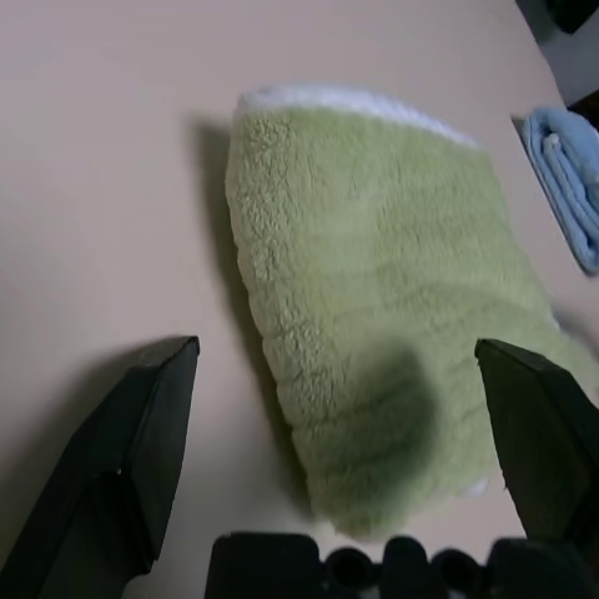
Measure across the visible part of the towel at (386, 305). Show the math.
Physical size ≈ 13.4 cm
Opposite edges: (273, 88), (478, 481)
Size in pixels = √((478 - 273)² + (481 - 88)²) = 443 px
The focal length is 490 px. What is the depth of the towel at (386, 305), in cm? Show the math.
Distance from the camera = focal length × physical size / size in pixels = 490 × 13.4 / 443 = 14.8 cm
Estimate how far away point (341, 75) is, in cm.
24.9
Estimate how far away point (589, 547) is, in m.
0.076
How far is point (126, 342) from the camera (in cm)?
11.8
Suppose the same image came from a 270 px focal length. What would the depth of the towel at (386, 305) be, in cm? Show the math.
Distance from the camera = focal length × physical size / size in pixels = 270 × 13.4 / 443 = 8.2 cm
